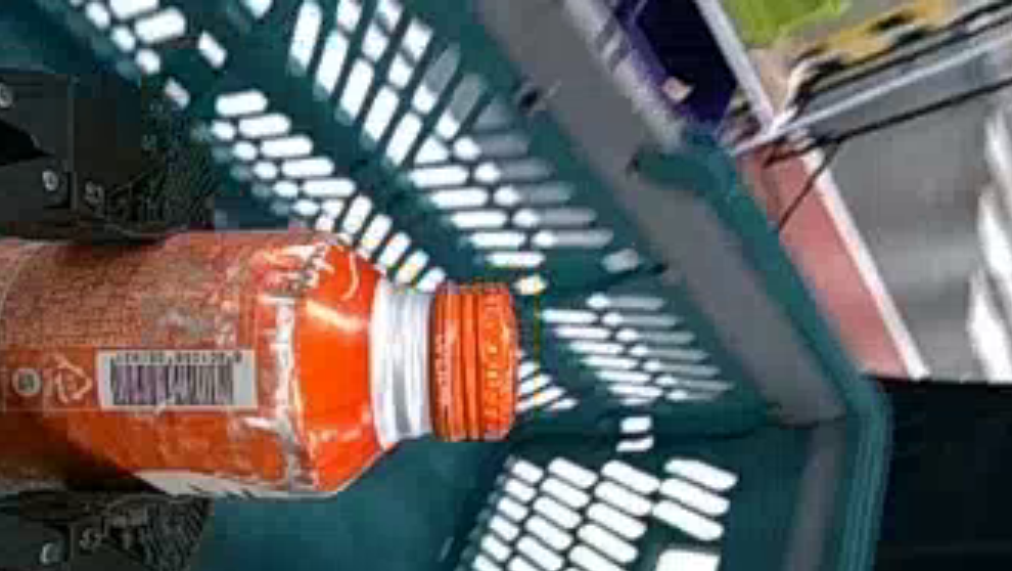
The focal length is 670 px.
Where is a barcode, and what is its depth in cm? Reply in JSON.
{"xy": [179, 379], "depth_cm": 14.3}
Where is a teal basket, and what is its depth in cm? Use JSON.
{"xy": [857, 508], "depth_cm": 28.0}
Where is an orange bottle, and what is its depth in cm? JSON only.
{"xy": [105, 290], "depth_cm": 15.3}
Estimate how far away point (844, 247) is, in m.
3.12
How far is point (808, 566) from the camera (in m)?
0.28
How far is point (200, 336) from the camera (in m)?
0.14
